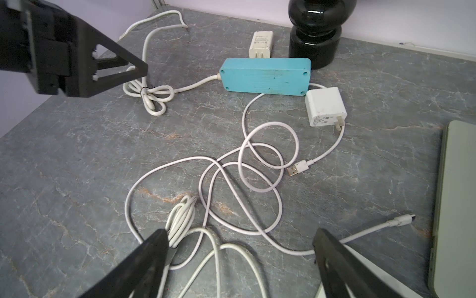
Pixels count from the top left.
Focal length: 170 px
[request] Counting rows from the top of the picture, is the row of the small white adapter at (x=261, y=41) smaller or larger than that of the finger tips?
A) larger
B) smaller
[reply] B) smaller
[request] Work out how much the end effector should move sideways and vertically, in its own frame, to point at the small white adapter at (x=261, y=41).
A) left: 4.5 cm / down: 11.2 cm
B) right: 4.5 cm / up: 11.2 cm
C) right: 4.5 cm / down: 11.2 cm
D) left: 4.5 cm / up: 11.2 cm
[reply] B) right: 4.5 cm / up: 11.2 cm
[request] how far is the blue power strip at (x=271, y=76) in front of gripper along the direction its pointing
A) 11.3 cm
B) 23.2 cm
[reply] B) 23.2 cm
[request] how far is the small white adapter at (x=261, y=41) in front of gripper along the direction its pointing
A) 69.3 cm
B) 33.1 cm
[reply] B) 33.1 cm
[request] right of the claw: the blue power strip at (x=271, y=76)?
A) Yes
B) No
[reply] A) Yes
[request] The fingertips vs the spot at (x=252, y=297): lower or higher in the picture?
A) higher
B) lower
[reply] A) higher
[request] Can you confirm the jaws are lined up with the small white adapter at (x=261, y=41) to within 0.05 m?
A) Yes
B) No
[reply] B) No
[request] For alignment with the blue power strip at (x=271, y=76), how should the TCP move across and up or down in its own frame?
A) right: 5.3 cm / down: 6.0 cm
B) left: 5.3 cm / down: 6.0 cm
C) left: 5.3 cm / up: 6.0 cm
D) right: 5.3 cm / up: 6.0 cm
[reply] D) right: 5.3 cm / up: 6.0 cm
